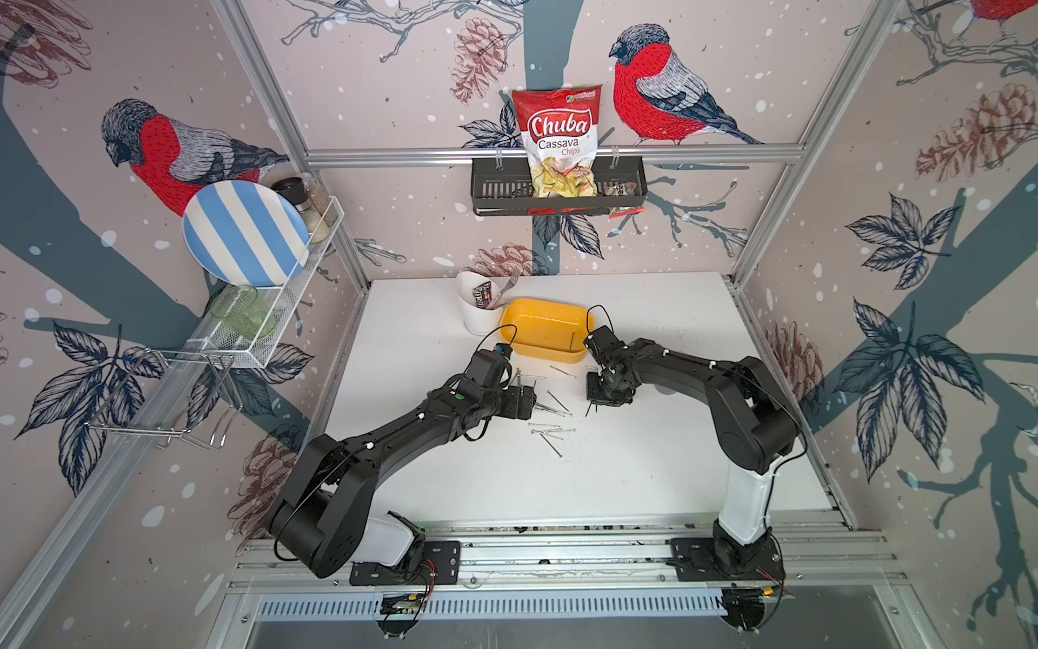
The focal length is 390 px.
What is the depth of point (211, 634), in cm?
69.1
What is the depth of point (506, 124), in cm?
93.4
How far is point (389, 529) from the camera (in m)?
0.580
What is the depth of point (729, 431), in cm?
52.4
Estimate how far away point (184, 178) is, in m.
0.663
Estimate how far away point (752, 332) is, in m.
1.129
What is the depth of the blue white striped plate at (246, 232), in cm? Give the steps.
Edges: (229, 281), (262, 183)
Real size ≈ 19.6 cm
Size in pixels = sqrt((262 - 229)^2 + (281 - 183)^2) = 103 px
Depth = focal length * real size / size in pixels = 390 * 19.6 / 103 = 74.2 cm
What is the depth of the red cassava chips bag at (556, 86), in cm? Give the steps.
Edges: (512, 89), (601, 84)
Real size ≈ 18.3 cm
Size in pixels = sqrt((601 - 512)^2 + (89 - 84)^2) = 89 px
Depth = focal length * real size / size in pixels = 390 * 18.3 / 89 = 80.2 cm
